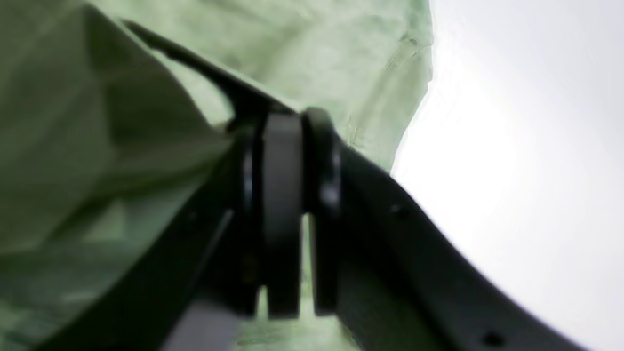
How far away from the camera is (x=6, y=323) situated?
0.158 metres

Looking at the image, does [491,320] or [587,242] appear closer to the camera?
[491,320]

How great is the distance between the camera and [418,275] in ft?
0.225

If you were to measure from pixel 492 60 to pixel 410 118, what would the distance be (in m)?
0.080

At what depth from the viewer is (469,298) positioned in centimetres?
6.5

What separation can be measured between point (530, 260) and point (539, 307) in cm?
3.0

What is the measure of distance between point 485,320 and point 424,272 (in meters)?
0.011

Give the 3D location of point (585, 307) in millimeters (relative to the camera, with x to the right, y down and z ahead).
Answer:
(183, 88, 335)

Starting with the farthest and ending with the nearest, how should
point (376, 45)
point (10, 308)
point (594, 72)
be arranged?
1. point (594, 72)
2. point (376, 45)
3. point (10, 308)

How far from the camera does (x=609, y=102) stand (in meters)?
0.369

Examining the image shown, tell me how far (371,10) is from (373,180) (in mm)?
192

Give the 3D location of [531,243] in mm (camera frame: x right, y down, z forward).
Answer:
(138, 42, 314)

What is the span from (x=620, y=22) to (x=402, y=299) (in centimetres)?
41.5

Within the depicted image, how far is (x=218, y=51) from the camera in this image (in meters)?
0.205

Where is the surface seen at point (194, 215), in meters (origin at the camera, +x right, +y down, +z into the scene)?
(-0.020, 0.007, 0.083)

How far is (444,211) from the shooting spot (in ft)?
0.917

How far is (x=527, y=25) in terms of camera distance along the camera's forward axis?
0.329 meters

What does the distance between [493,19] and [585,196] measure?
0.462 feet

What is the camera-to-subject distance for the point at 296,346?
8.92 inches

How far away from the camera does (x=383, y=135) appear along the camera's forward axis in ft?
0.853

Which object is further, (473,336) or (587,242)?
(587,242)

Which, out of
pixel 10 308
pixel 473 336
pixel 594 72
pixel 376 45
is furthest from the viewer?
pixel 594 72
